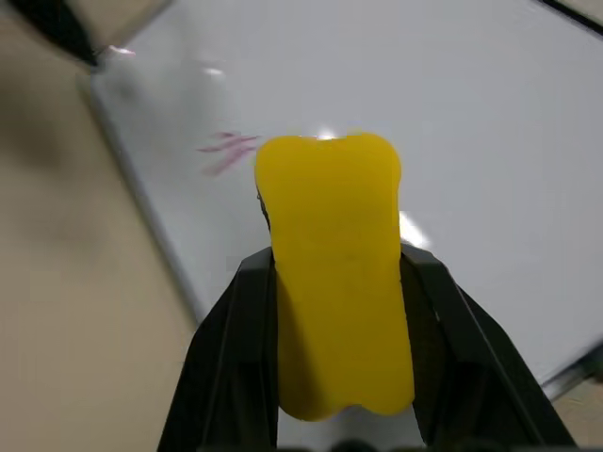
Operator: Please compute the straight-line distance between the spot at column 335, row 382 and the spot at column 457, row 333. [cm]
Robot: about 3.1 cm
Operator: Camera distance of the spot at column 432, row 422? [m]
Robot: about 0.070 m
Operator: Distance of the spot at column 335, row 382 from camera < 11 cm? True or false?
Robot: true
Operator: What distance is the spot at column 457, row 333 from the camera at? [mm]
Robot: about 65 mm
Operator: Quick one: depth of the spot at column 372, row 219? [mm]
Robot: about 89 mm
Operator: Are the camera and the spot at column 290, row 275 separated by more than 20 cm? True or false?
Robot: false
